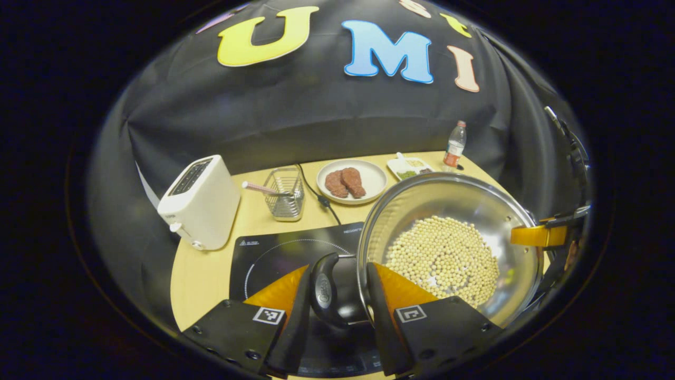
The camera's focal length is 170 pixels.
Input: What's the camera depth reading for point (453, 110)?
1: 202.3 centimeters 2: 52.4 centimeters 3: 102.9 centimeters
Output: 2
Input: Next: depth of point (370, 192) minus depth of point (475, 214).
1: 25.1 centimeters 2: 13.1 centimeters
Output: 1
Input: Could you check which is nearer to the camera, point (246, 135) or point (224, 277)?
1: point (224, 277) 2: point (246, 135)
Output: 1
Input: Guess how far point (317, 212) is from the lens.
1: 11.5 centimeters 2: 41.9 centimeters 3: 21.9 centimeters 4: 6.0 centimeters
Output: 2
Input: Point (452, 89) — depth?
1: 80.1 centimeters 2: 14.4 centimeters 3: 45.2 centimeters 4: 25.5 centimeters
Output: 3
